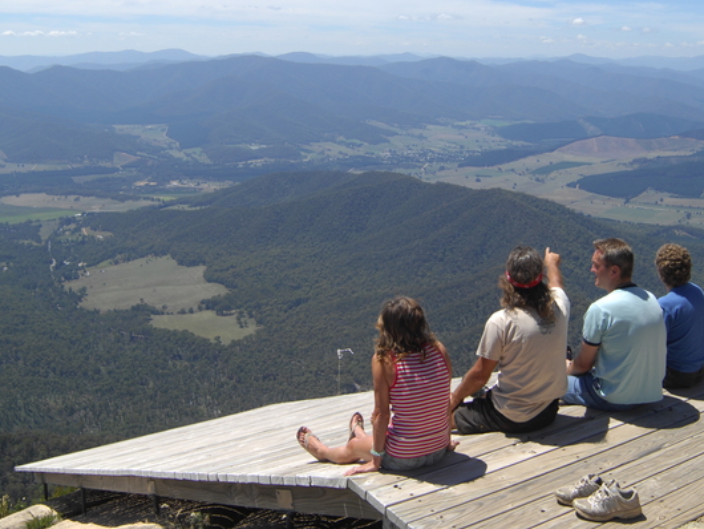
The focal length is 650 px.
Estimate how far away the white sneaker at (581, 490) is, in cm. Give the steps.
Edges: (556, 501), (602, 479)
Actual size across the view ≈ 36.7 cm
Size in pixels = sqrt((602 - 556)^2 + (501 - 479)^2) = 51 px
Depth = focal length * actual size / size in pixels = 650 * 36.7 / 51 = 467.7 cm
